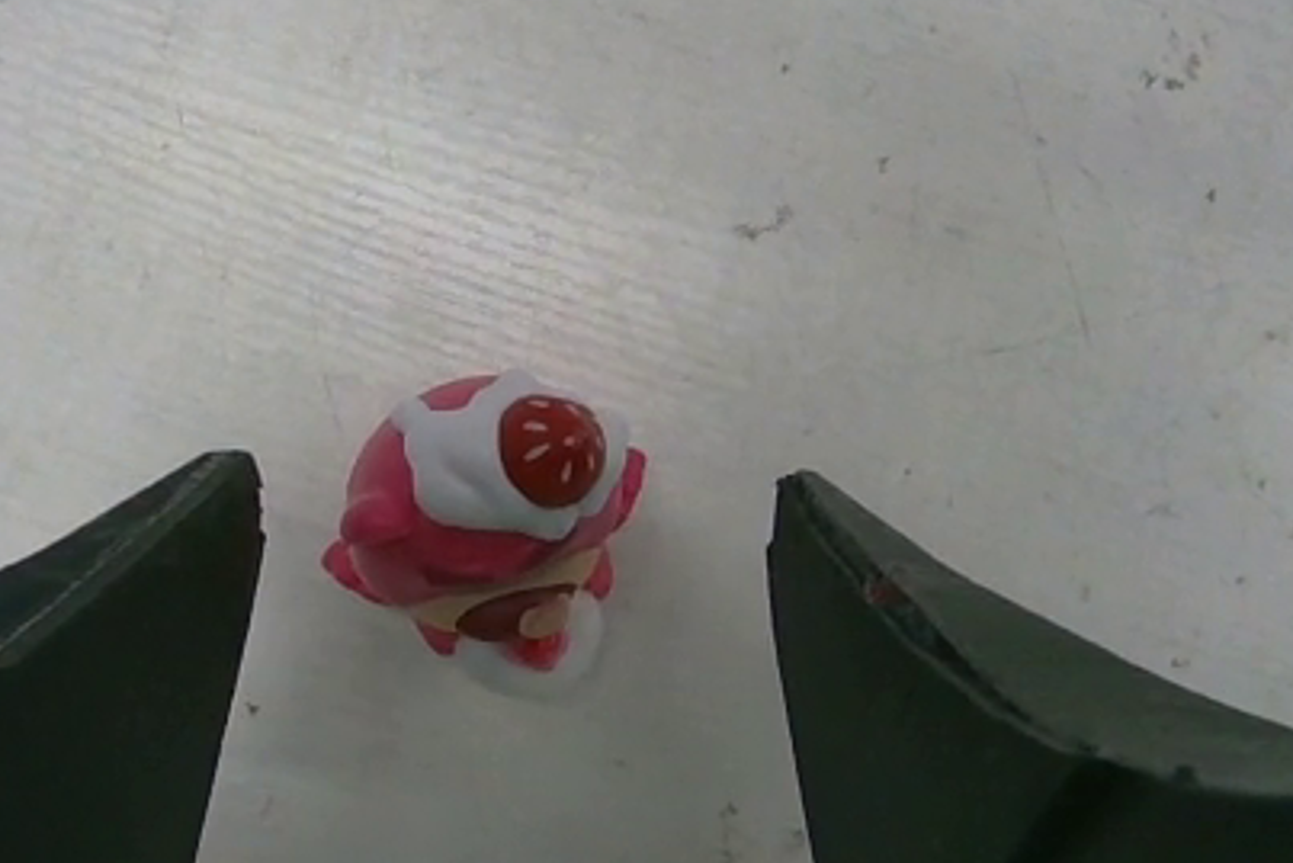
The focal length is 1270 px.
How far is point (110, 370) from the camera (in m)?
0.20
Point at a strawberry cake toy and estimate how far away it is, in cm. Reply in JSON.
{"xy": [489, 492], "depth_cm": 14.6}
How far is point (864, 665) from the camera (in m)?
0.10
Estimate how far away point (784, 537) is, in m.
0.14
